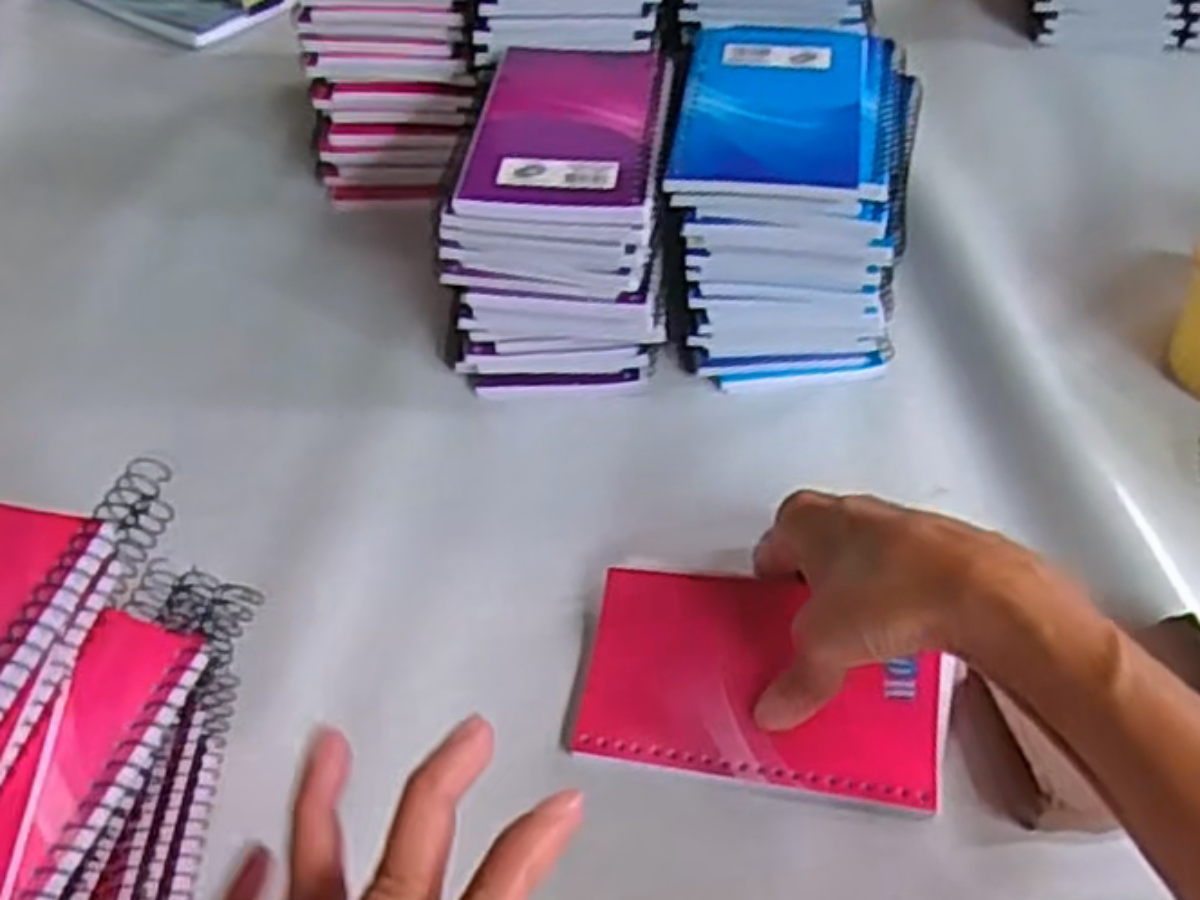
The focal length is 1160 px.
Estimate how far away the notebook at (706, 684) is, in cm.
43.6
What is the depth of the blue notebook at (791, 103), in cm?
53.2
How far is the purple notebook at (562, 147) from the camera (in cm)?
53.0
